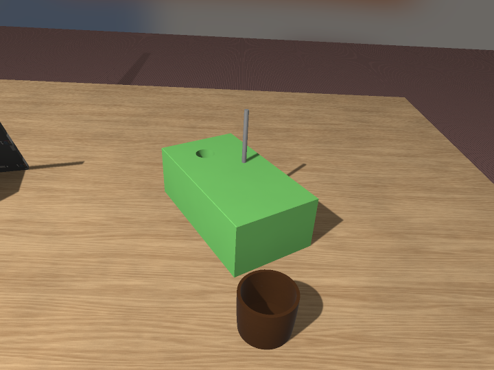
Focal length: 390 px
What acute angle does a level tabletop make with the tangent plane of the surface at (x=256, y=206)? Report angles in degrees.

Roughly 0°

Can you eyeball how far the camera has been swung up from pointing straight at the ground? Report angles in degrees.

Roughly 58°

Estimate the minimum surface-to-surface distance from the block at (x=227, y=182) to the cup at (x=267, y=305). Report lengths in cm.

Roughly 3.2 cm

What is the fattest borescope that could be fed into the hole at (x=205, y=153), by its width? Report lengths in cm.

Roughly 2.0 cm

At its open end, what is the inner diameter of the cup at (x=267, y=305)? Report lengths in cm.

Roughly 4.1 cm

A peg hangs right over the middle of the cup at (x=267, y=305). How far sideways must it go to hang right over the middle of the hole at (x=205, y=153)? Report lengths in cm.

Roughly 18.4 cm

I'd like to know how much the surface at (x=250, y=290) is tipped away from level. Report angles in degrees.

Roughly 88°

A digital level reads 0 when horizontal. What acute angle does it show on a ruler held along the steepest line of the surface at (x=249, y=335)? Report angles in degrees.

Roughly 86°

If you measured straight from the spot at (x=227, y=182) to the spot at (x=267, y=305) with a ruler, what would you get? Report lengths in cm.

Roughly 12.0 cm

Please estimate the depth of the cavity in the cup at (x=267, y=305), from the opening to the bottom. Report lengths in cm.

Roughly 3.2 cm

